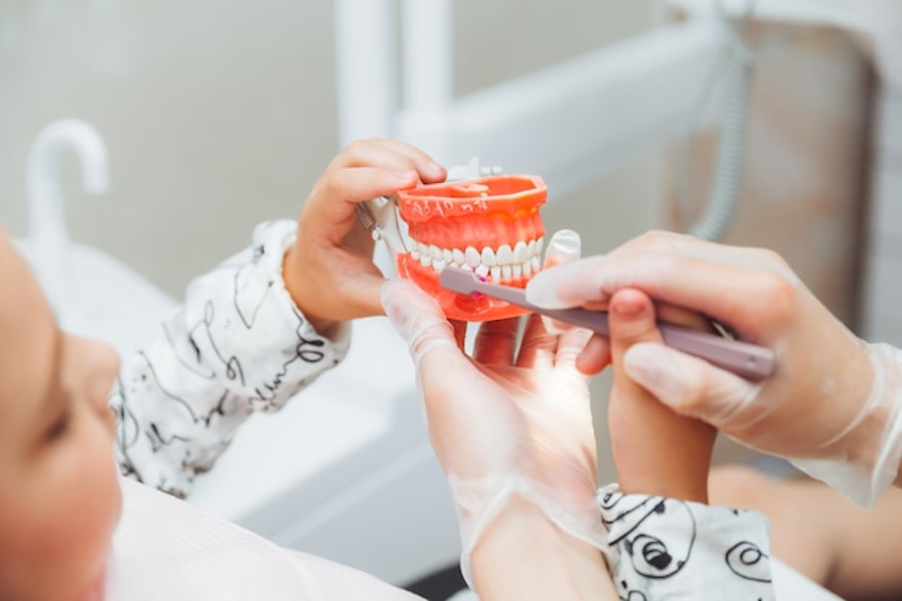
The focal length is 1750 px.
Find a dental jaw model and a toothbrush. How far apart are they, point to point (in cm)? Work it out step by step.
Dental jaw model: pixel (474, 238), depth ~ 81.3 cm
Toothbrush: pixel (598, 322), depth ~ 75.1 cm
Difference in the image plane ~ 6.5 cm
Depth difference = 81.3 - 75.1 = 6.2 cm
Distance = sqrt(difference in the image plane**2 + depth difference**2) = sqrt(6.5**2 + 6.2**2) = 9.0 cm
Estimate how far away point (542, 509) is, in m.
0.754
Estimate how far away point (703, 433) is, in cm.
76.0
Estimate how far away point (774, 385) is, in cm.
73.0
